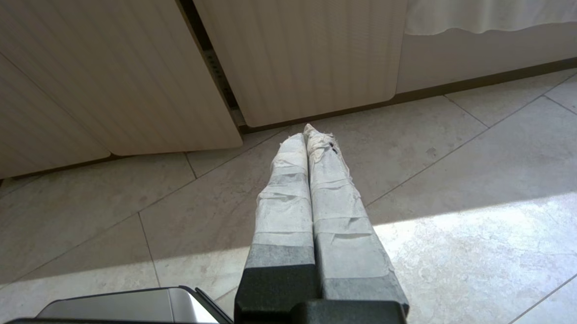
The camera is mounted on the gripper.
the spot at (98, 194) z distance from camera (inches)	37.0
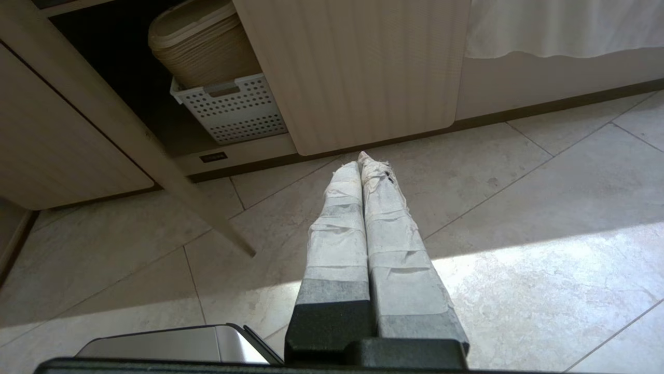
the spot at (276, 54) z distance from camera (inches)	25.9
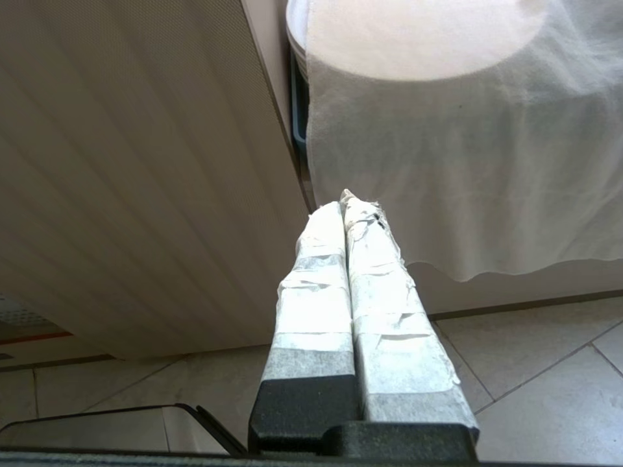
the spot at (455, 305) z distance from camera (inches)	26.2
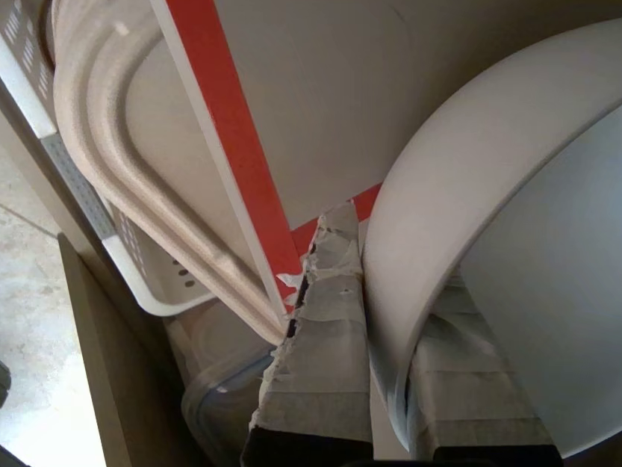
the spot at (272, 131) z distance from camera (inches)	5.1
